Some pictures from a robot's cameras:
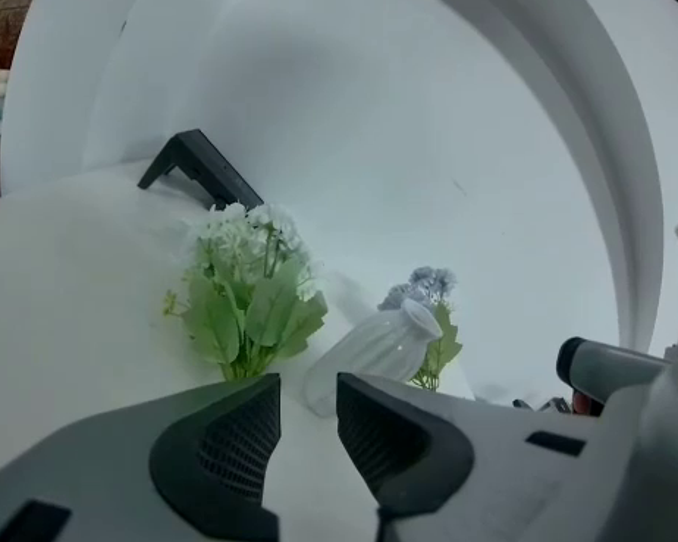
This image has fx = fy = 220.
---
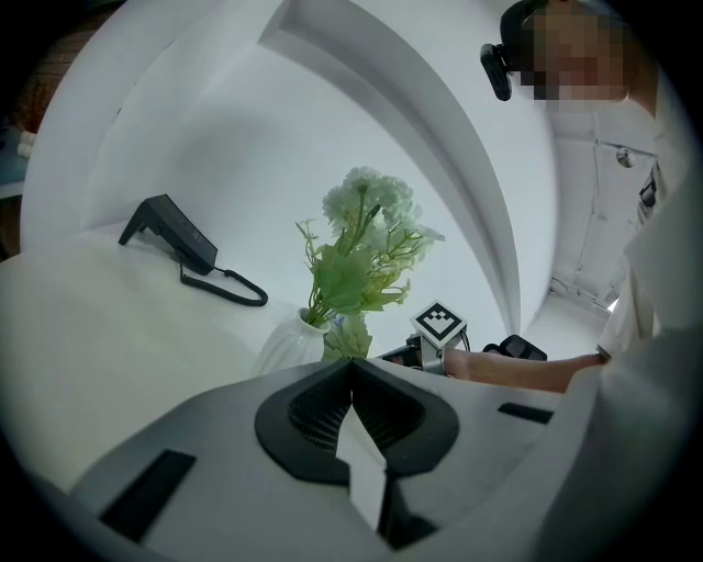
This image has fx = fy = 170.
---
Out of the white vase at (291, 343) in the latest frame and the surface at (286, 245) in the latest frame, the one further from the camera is the surface at (286, 245) in the latest frame.
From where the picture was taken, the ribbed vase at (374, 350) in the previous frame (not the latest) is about 0.153 m away.
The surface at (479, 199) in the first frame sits 0.440 m from the camera.
